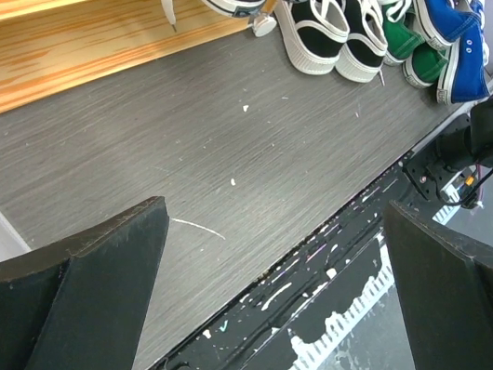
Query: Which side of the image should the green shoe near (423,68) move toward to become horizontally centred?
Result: Left.
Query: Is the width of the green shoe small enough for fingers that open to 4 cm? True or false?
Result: False.
